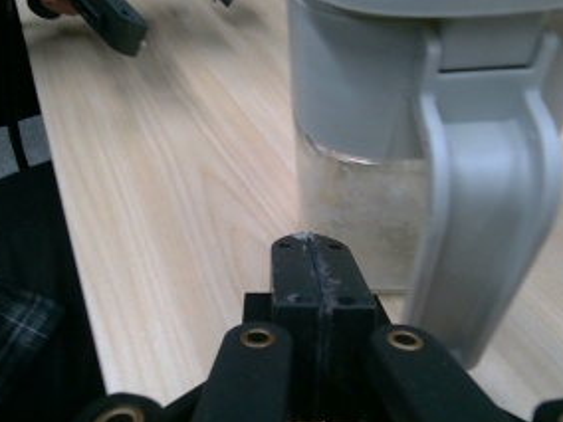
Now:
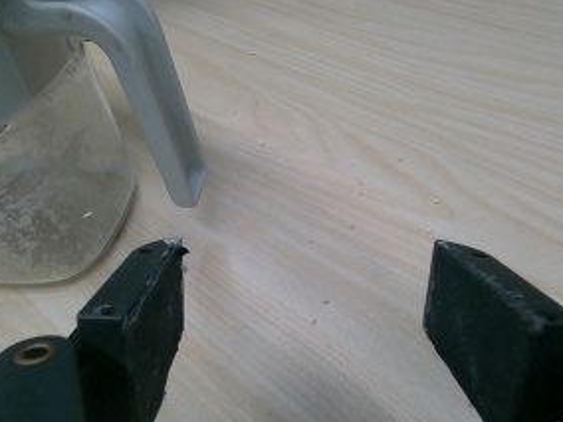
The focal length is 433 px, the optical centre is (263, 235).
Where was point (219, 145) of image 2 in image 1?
out of view
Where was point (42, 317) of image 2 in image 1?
hidden
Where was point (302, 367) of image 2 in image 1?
out of view
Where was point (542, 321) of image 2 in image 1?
on the gripper
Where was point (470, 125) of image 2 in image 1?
out of view
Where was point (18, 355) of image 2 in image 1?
on the gripper
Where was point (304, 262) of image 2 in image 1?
out of view
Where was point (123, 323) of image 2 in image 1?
on the gripper
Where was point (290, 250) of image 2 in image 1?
out of view
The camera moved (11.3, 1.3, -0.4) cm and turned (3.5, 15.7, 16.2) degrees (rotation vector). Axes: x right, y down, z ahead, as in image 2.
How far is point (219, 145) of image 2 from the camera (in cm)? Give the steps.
Match in image 1: out of view, so can't triangulate
Estimated depth ≈ 21.0 cm
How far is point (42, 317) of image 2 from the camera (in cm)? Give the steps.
Match in image 1: hidden, so can't triangulate
Estimated depth ≈ 15.3 cm
